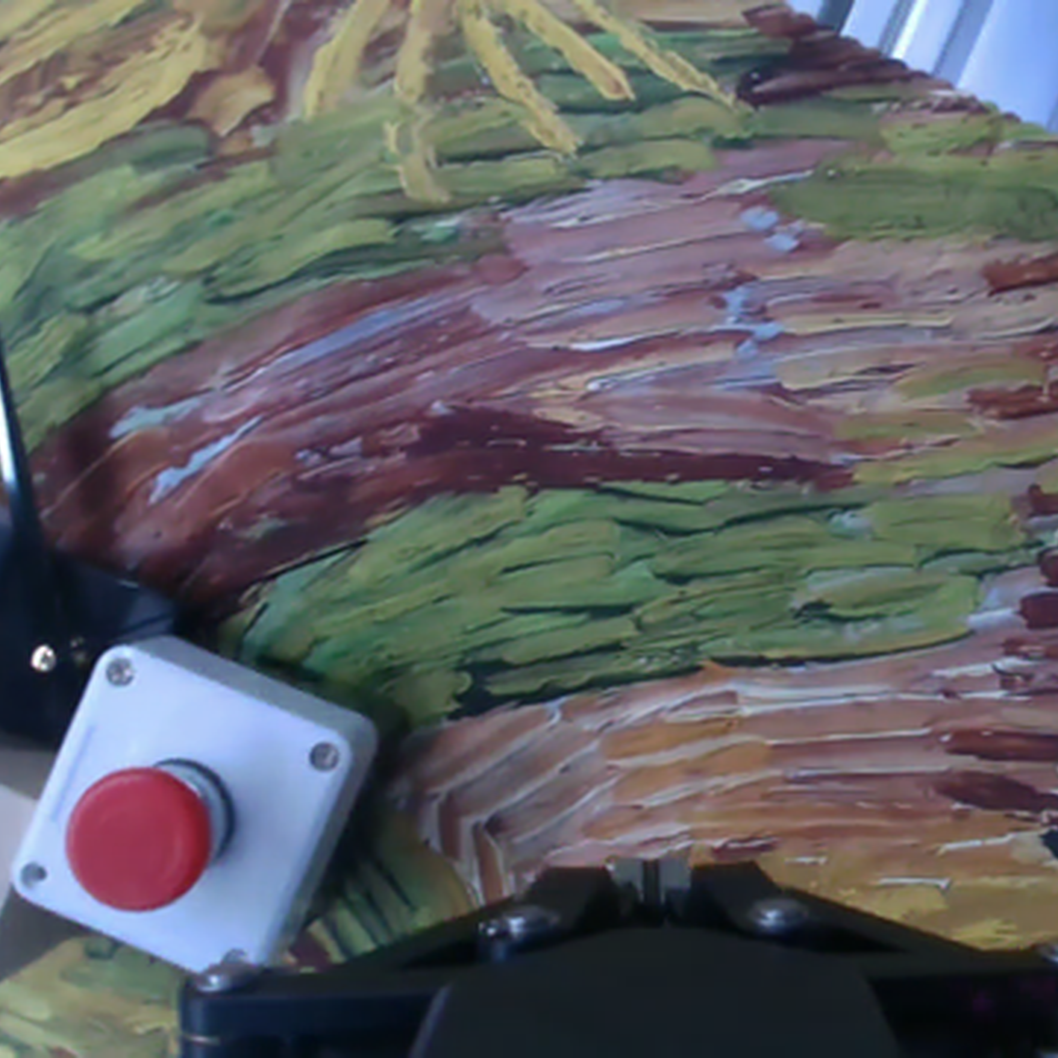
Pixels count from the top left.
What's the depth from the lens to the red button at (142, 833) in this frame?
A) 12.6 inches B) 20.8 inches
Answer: A)
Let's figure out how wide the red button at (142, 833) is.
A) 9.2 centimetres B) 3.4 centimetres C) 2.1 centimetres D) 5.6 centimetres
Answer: B)
